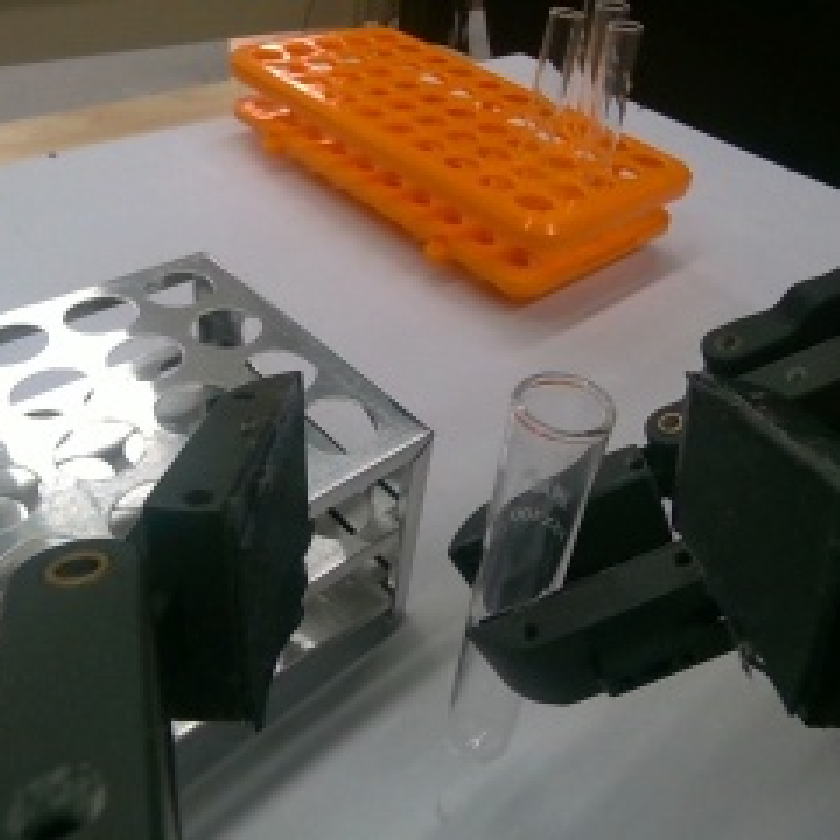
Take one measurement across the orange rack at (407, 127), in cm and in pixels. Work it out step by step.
Real size ≈ 24.7 cm
Edges: (233, 56), (634, 247)
Size in the image = √((634 − 233)² + (247 − 56)²) = 444 px
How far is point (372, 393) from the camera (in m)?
0.188
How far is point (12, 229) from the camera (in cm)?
35.9
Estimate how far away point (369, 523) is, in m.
0.193
